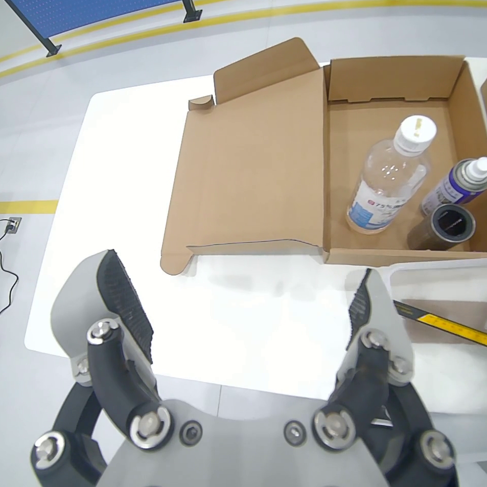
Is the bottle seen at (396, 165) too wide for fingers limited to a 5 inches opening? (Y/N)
N

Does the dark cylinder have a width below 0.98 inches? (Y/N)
N

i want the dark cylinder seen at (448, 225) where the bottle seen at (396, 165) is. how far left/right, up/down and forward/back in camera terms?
4.2 inches to the left, 1.9 inches up and 2.6 inches back

